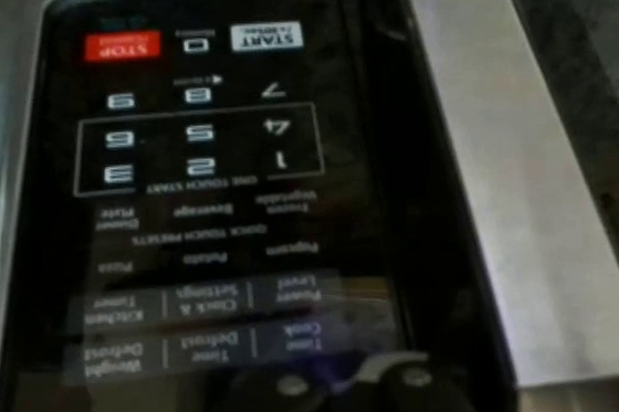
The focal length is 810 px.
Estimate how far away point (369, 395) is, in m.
0.122
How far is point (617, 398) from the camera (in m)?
0.128
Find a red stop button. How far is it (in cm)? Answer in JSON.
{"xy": [128, 45], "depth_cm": 22.0}
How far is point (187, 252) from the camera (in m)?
0.182
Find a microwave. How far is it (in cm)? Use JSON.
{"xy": [532, 134], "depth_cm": 15.6}
